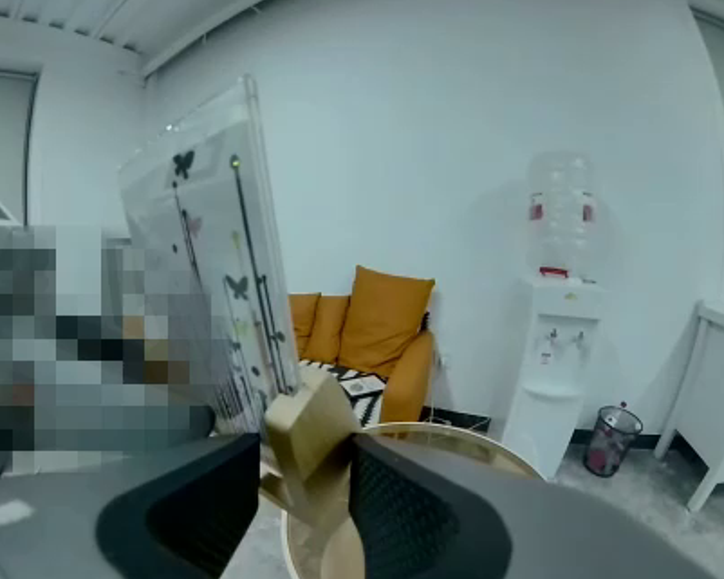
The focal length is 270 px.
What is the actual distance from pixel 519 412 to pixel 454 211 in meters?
0.862

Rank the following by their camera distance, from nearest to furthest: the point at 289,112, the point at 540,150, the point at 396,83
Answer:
the point at 540,150
the point at 396,83
the point at 289,112

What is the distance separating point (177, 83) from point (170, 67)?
0.281 metres

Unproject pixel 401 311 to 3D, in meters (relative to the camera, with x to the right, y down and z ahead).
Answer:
(0.177, 0.095, 1.222)

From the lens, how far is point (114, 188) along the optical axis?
1648 mm

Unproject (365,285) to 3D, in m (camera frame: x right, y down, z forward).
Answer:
(0.019, -0.018, 1.323)

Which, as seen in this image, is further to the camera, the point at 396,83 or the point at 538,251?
the point at 396,83

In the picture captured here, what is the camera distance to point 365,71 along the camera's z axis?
1.235 meters

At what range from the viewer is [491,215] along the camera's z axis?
1165mm

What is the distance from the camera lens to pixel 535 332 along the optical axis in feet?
2.996

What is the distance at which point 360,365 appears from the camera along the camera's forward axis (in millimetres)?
1189

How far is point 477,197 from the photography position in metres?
1.175

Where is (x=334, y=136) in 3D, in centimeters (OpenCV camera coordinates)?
(-11.8, -80.9, 133.7)

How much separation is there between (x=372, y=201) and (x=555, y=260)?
0.824 metres

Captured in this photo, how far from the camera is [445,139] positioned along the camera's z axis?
1.181 m

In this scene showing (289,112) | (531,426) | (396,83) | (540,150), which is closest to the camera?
(531,426)

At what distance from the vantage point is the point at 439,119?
1.172 metres

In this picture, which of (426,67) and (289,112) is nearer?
(426,67)

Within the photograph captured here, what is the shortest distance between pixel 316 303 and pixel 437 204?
75.3 cm

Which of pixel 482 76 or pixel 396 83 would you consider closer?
pixel 482 76

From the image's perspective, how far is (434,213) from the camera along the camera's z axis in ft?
4.083

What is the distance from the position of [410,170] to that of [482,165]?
32.3cm

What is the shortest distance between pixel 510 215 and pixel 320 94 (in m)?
1.144
